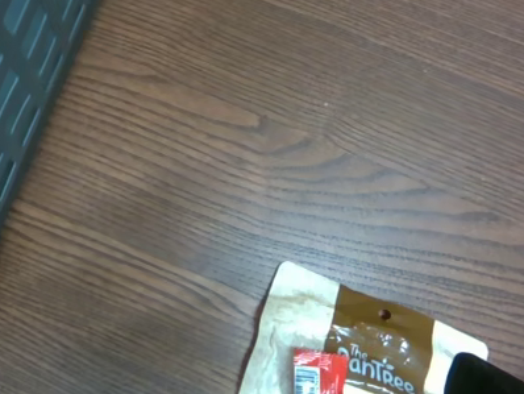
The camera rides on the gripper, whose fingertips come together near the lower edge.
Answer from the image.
Operator: What's the horizontal offset of the tan snack pouch at x=400, y=345 from the tool tip in this view? (Unit: centimeters)
Robot: Should be 12.5 cm to the right.
Operator: How much farther forward along the approach axis is the tan snack pouch at x=400, y=345 than the fingertips? (Unit: centimeters)
Robot: 14.5 cm in the pointing direction.
